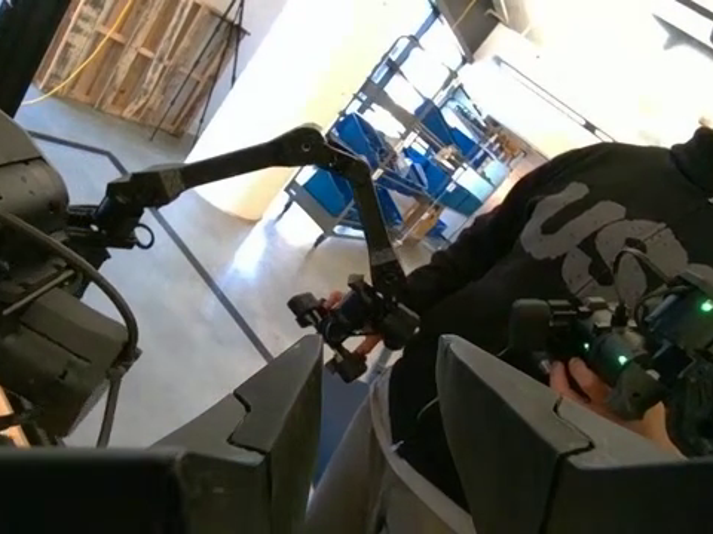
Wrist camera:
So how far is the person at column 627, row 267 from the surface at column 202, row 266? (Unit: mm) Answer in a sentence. Between the person at column 627, row 267 and the surface at column 202, row 266, the distance is 2550 mm.
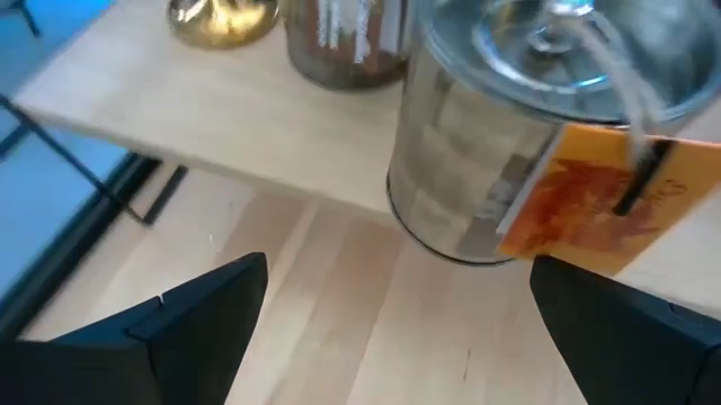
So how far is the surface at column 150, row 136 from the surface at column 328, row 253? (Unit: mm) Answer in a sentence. Between the surface at column 150, row 136 and the surface at column 328, row 253, the distance is 169 mm.
